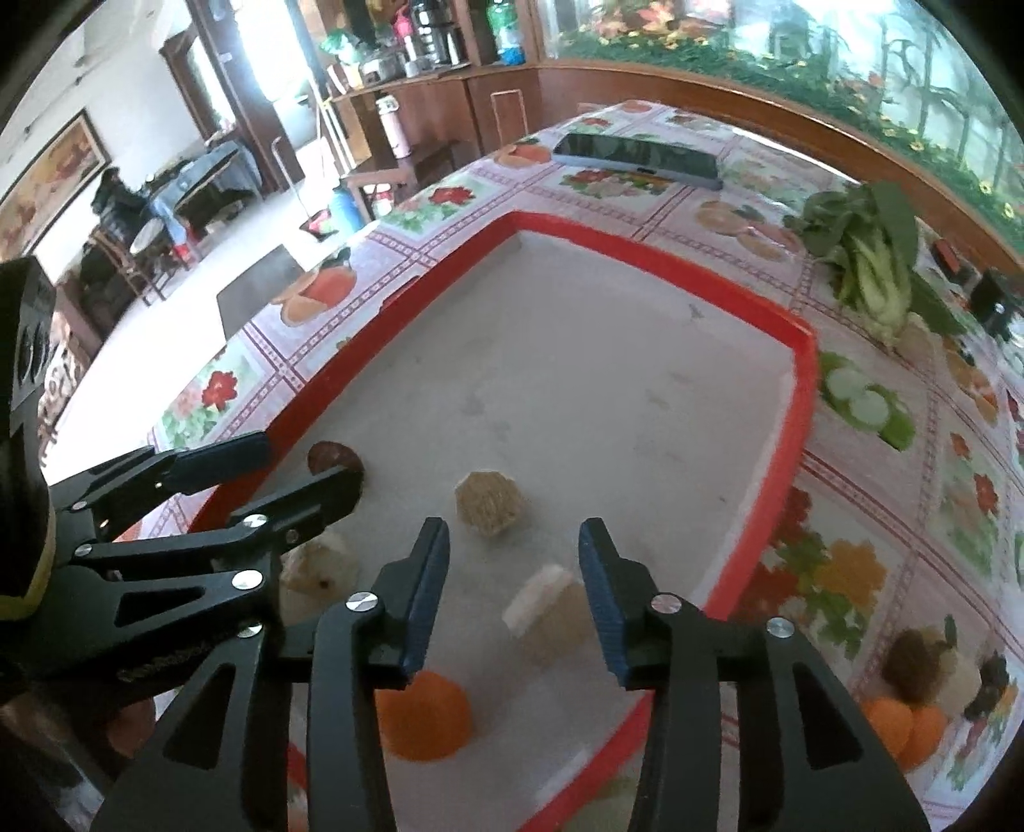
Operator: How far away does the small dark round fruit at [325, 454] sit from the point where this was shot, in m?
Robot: 0.17 m
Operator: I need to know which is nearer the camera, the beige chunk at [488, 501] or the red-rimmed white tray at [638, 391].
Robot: The beige chunk
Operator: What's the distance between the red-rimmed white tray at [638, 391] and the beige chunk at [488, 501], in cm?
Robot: 9 cm
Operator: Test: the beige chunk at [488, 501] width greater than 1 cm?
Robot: Yes
